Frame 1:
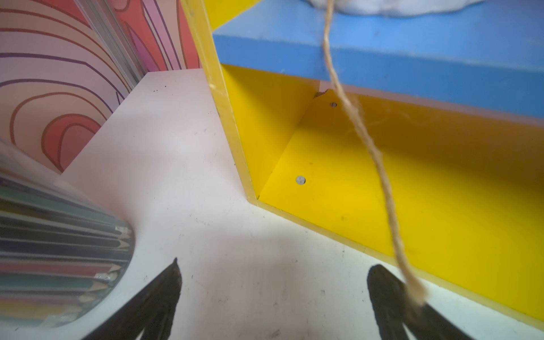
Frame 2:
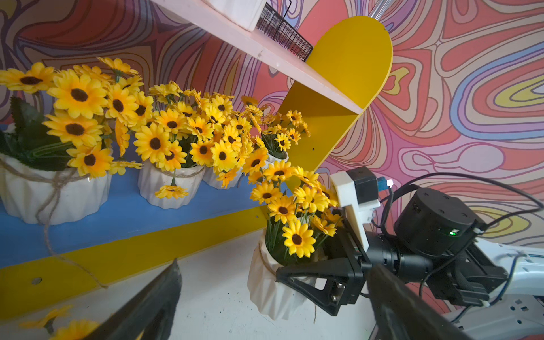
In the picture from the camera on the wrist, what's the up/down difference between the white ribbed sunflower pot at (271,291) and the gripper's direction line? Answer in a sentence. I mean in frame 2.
Move 0.143m down.
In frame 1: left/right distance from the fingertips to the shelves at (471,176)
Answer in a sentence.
It's 0.184m to the right.
